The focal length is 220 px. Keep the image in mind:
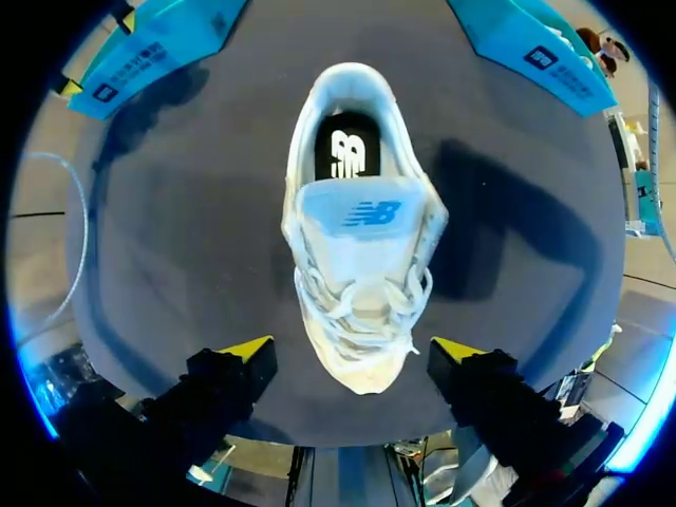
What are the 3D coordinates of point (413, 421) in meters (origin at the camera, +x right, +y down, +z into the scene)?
(0.093, 0.251, 0.269)

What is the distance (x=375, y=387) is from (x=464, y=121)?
1.056ft

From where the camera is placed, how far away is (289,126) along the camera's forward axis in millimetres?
209

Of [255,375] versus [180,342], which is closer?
[255,375]

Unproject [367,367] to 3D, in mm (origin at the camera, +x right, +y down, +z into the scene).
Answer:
(12, 93, 177)

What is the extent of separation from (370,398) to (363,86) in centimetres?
33.2

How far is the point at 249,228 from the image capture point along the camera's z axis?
0.221 meters

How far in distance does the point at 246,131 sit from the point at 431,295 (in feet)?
0.946

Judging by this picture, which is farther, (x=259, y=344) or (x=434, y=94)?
(x=434, y=94)

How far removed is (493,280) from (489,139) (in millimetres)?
188

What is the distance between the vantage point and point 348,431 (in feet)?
0.866

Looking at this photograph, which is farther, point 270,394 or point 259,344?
point 270,394

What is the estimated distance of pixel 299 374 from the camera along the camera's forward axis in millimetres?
246

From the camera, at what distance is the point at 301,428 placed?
259mm

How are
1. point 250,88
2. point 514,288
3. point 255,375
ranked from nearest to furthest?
point 255,375, point 250,88, point 514,288

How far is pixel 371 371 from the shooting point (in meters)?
0.179

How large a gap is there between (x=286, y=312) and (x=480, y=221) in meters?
0.251

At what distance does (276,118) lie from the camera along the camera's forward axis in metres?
0.206

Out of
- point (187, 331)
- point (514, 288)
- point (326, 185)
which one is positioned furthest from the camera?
point (514, 288)

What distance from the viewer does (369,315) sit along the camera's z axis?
5.82 inches

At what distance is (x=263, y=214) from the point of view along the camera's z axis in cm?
22.0

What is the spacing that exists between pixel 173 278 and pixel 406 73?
402 millimetres

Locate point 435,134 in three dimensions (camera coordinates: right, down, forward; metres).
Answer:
(0.097, -0.148, 0.219)
